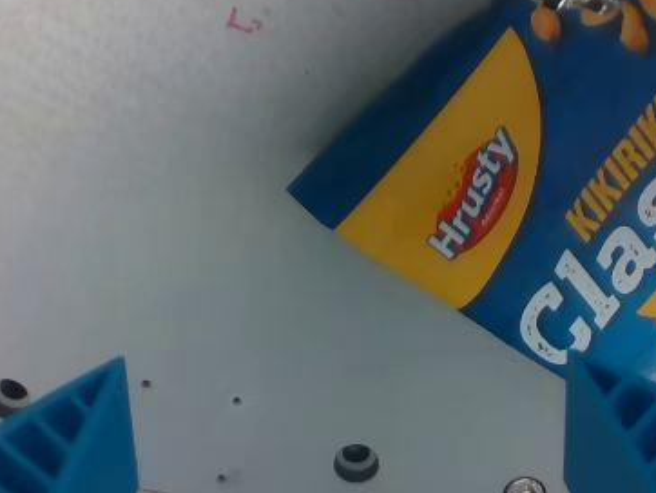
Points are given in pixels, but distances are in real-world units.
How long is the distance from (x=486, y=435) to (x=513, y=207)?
14.0cm

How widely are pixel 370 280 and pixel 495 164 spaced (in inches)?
3.65

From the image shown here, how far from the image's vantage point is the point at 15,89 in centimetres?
45.6

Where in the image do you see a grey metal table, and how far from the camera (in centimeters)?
[113, 182], 47.1 centimeters

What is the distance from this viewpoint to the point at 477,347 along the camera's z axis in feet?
1.647

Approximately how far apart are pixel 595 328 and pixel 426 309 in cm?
7.7

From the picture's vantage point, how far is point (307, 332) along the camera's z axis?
0.500 meters

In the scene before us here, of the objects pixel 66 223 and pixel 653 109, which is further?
pixel 66 223

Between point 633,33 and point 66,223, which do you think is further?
point 66,223

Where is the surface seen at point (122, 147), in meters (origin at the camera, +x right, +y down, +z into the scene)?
(-0.086, -0.041, 0.465)

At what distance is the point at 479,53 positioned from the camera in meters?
0.407

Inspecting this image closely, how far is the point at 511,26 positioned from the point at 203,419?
23.6cm

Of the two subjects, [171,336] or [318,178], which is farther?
[171,336]

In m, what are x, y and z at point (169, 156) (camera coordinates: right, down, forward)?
(-0.067, -0.038, 0.466)

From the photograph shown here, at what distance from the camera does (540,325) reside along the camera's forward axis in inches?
18.00

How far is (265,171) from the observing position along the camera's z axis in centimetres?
46.8

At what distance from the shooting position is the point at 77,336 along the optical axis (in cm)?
50.1

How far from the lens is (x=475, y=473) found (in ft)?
1.739
